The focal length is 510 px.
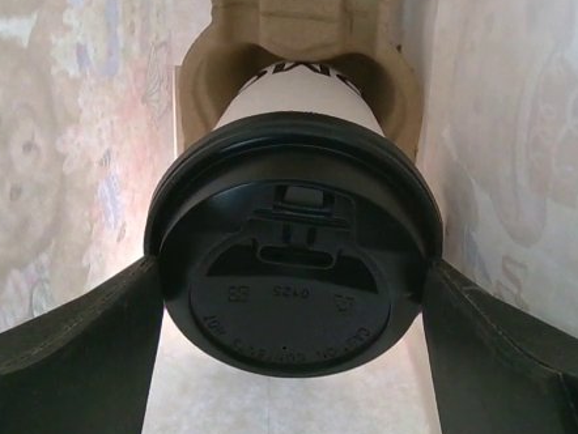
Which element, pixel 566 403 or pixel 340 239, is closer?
pixel 566 403

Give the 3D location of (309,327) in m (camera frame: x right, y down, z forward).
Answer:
(0.006, 0.030, 0.138)

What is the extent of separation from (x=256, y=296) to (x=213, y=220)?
24 mm

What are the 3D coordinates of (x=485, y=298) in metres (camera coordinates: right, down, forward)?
(0.042, 0.017, 0.107)

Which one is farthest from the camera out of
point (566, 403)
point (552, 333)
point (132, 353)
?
point (132, 353)

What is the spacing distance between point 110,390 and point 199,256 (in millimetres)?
36

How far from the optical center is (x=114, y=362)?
0.357 ft

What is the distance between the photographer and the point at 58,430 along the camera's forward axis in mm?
87

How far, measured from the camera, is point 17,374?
7.5 centimetres

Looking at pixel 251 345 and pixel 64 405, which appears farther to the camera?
pixel 251 345

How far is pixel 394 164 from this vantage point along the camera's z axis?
5.04 inches

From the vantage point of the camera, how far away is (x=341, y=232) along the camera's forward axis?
0.124 meters

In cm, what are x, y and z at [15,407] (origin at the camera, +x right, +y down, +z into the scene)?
(-3.9, 2.7, 7.5)

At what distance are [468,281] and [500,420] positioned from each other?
0.040 meters

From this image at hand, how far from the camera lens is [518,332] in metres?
0.088

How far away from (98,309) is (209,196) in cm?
3.4

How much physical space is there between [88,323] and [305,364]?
0.068m

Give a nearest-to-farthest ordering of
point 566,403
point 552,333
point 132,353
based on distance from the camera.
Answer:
point 566,403, point 552,333, point 132,353

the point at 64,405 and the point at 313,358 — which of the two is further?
the point at 313,358

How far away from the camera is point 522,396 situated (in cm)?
7.6

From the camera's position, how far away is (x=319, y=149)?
0.125 metres

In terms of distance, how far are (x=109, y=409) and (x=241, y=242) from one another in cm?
4.6

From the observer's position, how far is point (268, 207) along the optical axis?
0.121 m
